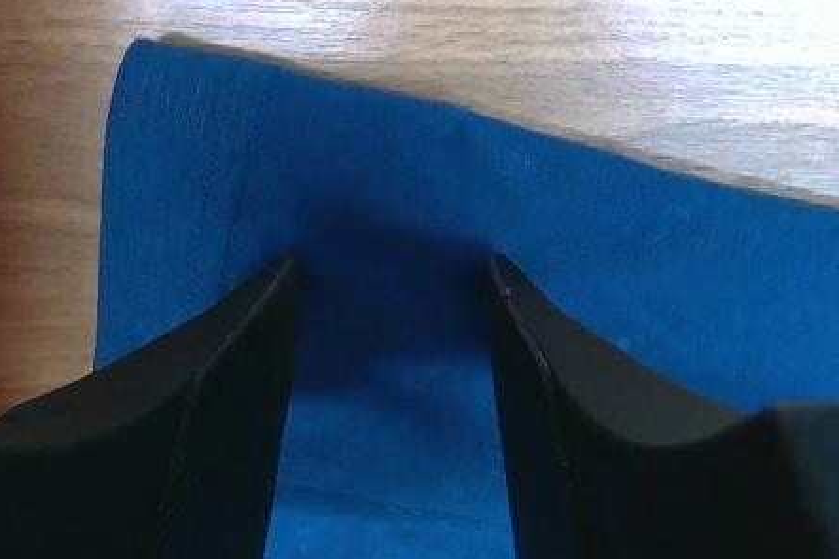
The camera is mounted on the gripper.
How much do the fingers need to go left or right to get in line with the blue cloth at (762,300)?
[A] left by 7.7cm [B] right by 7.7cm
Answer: [B]
